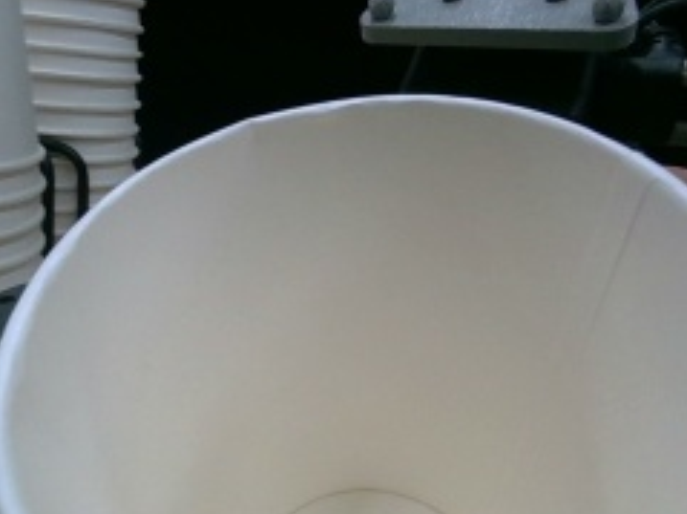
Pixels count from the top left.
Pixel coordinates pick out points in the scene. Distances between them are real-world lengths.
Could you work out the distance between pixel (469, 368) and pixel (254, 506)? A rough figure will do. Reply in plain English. Close to 2 in.
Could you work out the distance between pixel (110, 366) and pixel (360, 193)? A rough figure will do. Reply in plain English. Close to 2 in.
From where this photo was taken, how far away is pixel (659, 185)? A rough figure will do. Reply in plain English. About 3 in.
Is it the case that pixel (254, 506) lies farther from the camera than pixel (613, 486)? yes
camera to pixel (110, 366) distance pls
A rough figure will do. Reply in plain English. 3 in, roughly.
